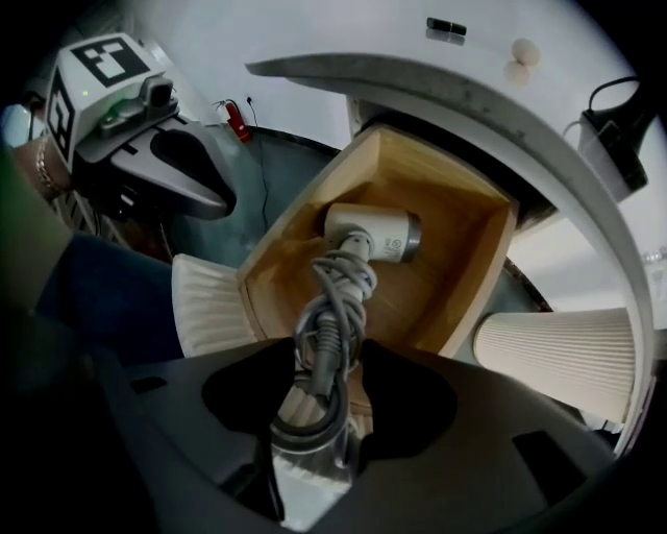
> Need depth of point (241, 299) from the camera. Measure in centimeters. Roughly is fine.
approx. 16 cm
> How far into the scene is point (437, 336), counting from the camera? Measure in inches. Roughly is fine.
approx. 5 in
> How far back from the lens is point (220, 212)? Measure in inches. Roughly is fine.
approx. 4 in
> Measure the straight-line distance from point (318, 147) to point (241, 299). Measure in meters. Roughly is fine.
approx. 1.22 m
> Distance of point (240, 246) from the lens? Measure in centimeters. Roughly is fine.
approx. 101 cm
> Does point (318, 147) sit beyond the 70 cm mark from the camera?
yes
